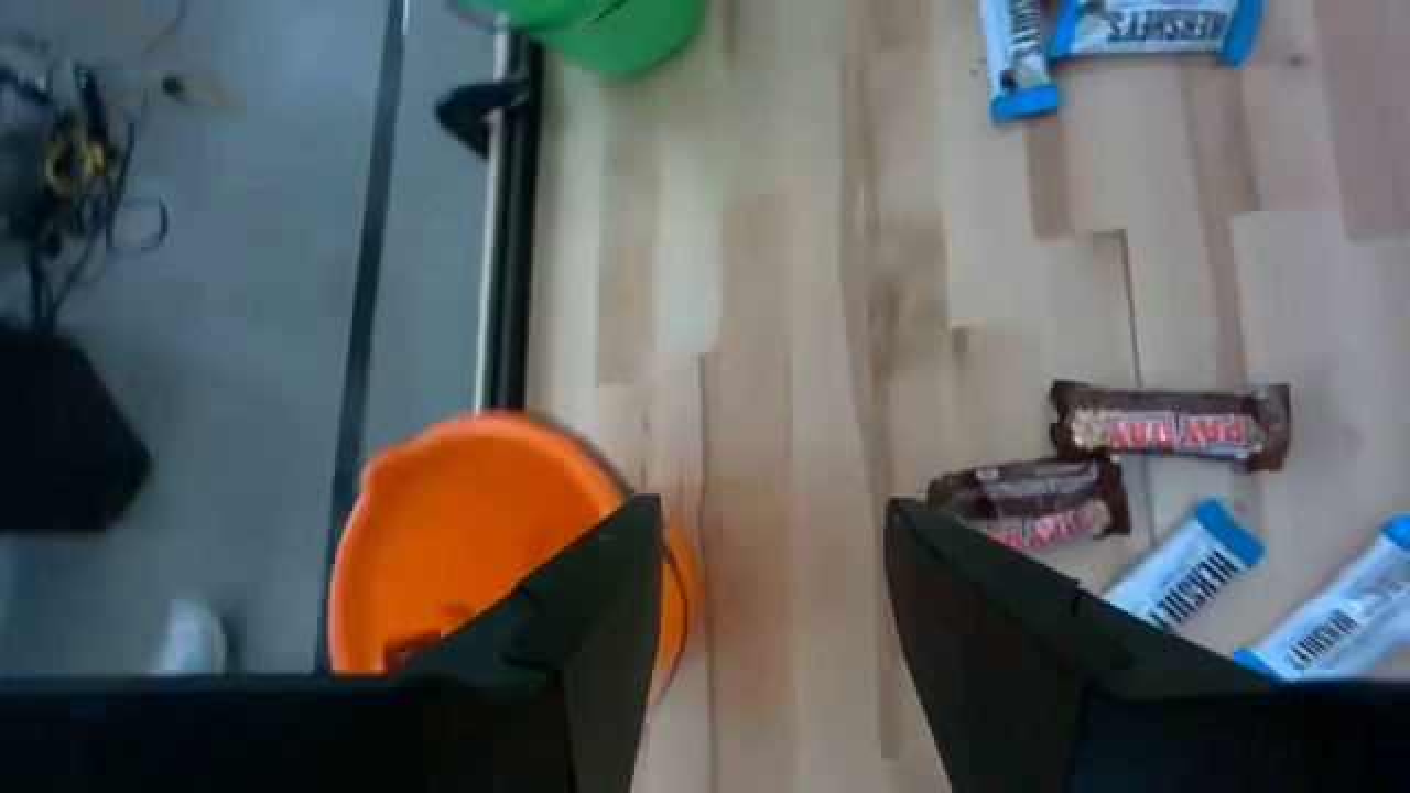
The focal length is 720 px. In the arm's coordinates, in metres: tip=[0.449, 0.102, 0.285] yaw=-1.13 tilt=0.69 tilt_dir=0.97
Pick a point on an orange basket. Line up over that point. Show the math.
Orange basket: pixel (476, 549)
Spot straight below the gripper: (948, 560)
Error right in the image ≈ -0.247 m
Error up in the image ≈ 0.007 m
Image right, in the arm's axes = (cos(yaw), sin(yaw)) = (cos(-1.13), sin(-1.13)) = (0.427, -0.904)
Image up, in the arm's axes = (-sin(yaw), cos(yaw)) = (0.904, 0.427)
Move = error right * image right + error up * image up = -0.247 * (0.427, -0.904) + 0.007 * (0.904, 0.427) = (-0.099, 0.226) m
New position = tip + move = (0.449, 0.102) + (-0.099, 0.226) = (0.350, 0.328) m
Distance to move = sqrt((-0.099)^2 + 0.226^2) = 0.247 m
Lined up before moving (within 0.02 m)? 0.247 >= 0.02, so no
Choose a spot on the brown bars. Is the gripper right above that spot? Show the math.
Brown bars: pixel (1168, 424)
Spot straight below the gripper: (948, 560)
Error right in the image ≈ 0.102 m
Error up in the image ≈ 0.059 m
Image right, in the arm's axes = (cos(yaw), sin(yaw)) = (cos(-1.13), sin(-1.13)) = (0.427, -0.904)
Image up, in the arm's axes = (-sin(yaw), cos(yaw)) = (0.904, 0.427)
Move = error right * image right + error up * image up = 0.102 * (0.427, -0.904) + 0.059 * (0.904, 0.427) = (0.097, -0.067) m
New position = tip + move = (0.449, 0.102) + (0.097, -0.067) = (0.546, 0.035) m
Distance to move = sqrt(0.097^2 + (-0.067)^2) = 0.118 m
Lined up (within 0.02 m)? 0.118 >= 0.02, so no
